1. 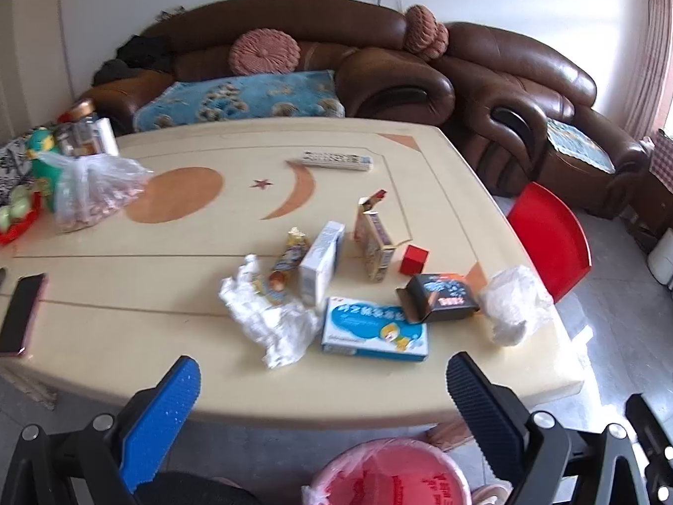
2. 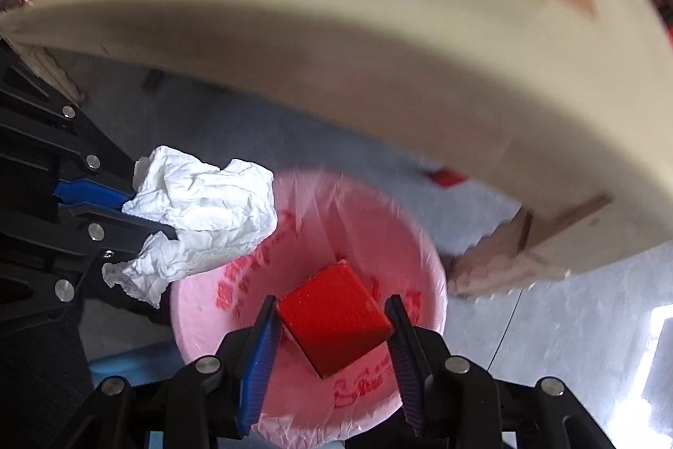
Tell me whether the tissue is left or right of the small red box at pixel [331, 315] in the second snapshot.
left

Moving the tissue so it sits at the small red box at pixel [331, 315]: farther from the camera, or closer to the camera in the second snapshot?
closer

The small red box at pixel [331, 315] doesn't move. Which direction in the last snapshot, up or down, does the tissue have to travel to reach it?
down

